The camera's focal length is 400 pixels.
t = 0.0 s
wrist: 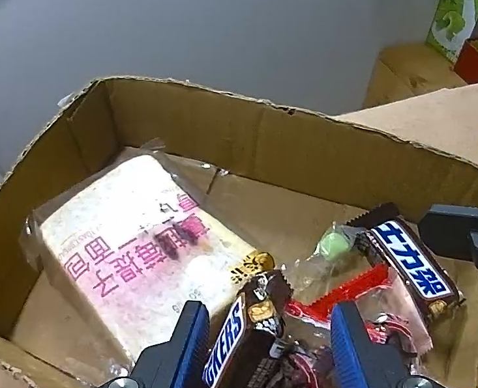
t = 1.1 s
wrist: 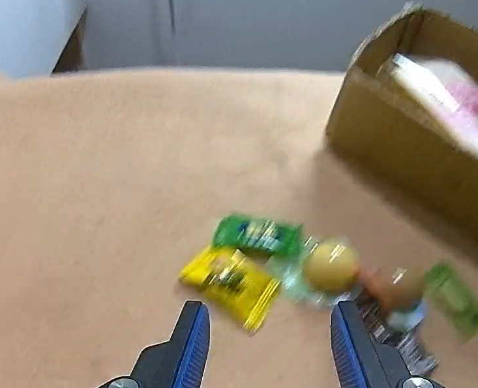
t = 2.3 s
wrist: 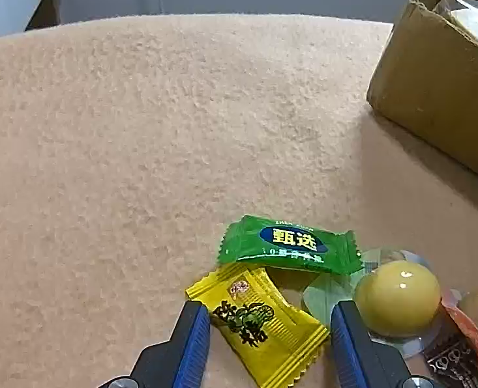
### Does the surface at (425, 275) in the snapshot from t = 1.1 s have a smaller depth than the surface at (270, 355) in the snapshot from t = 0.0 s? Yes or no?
No.

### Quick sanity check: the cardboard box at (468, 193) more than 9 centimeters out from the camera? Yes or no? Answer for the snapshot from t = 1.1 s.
Yes.

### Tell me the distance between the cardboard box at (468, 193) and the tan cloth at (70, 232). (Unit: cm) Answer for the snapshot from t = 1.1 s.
22.3 centimeters.

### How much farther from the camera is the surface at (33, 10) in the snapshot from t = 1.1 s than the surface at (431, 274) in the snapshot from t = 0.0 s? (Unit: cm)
21.7 centimeters.

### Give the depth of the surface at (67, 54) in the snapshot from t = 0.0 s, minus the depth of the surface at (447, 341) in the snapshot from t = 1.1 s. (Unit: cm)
37.8 centimeters.

